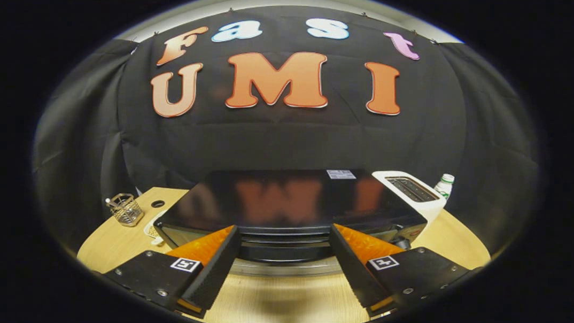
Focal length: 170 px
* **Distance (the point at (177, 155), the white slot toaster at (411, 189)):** 36.5 inches
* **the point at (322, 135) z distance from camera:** 26.4 inches
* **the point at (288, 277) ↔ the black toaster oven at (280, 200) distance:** 7.7 inches
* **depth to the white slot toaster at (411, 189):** 13.1 inches
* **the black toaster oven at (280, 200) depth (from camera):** 9.3 inches
